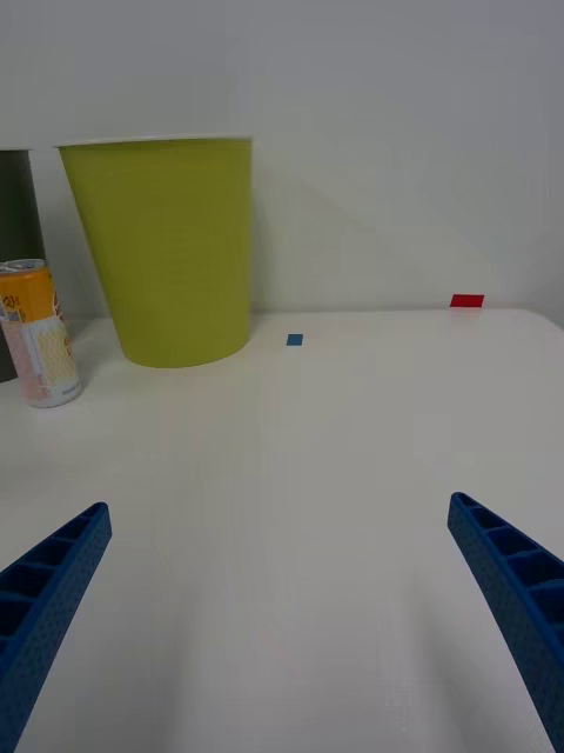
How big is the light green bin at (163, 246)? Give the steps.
Actual span ≈ 22.7 cm
Edges: (154, 141), (162, 368)
Span in the image = √((162 − 154)² + (368 − 141)²) = 227 px
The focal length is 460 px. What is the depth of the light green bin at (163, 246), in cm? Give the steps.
Distance from the camera = focal length × actual span / span in the image = 460 × 22.7 / 227 = 46.0 cm
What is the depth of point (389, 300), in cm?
65.1
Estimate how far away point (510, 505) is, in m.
0.303
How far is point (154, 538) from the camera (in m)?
0.290
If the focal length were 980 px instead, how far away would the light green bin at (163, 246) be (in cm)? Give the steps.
Distance from the camera = focal length × actual span / span in the image = 980 × 22.7 / 227 = 98.0 cm
